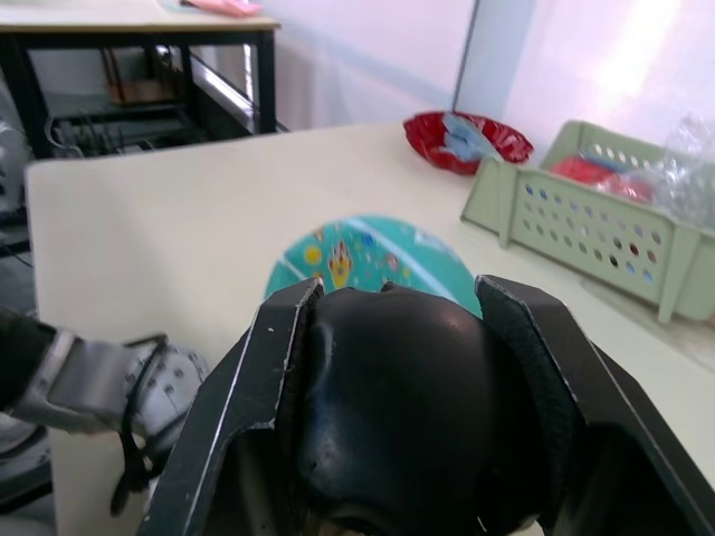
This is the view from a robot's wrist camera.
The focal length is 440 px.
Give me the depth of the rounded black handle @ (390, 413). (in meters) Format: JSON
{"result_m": 0.063}
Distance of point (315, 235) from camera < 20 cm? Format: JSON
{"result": false}
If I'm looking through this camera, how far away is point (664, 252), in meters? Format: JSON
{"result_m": 0.443}
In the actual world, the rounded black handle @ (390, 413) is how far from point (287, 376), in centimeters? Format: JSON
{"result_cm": 1.6}
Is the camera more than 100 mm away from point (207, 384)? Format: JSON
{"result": false}
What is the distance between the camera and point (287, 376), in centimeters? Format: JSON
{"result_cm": 6.4}
